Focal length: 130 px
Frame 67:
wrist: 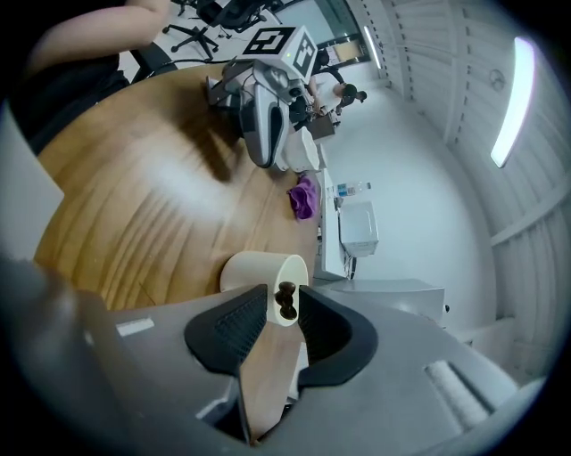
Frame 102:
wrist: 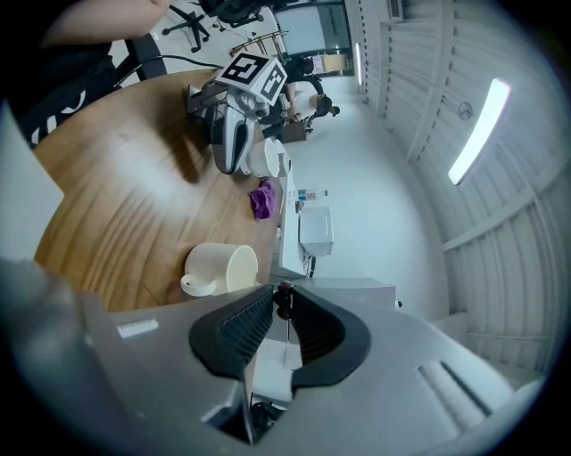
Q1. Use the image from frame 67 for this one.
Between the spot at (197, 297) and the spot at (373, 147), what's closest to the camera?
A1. The spot at (197, 297).

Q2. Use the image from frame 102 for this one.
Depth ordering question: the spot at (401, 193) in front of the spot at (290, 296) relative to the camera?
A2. No.

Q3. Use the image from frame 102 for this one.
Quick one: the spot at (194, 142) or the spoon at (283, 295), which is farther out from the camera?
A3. The spot at (194, 142).

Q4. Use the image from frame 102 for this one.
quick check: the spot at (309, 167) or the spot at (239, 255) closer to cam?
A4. The spot at (239, 255).

